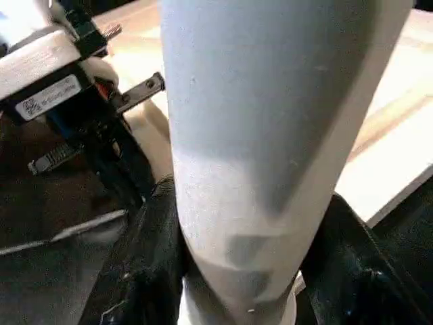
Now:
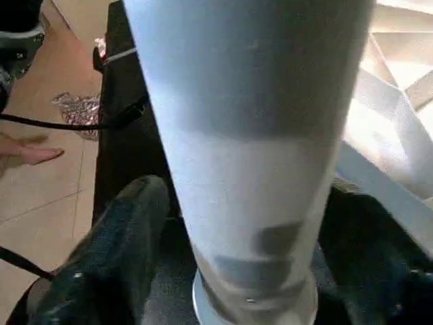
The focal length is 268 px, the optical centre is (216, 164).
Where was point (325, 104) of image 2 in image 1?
on the gripper
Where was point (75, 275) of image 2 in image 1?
on the gripper
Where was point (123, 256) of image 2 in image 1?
on the gripper
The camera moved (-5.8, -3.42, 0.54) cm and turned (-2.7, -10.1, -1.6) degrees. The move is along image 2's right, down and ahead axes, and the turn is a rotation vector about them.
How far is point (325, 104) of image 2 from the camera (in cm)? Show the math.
Match in image 1: it moves with the camera, so can't triangulate
Estimated depth: about 4.9 cm
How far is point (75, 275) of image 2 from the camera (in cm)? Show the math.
Match in image 1: it moves with the camera, so can't triangulate
Estimated depth: about 5.7 cm
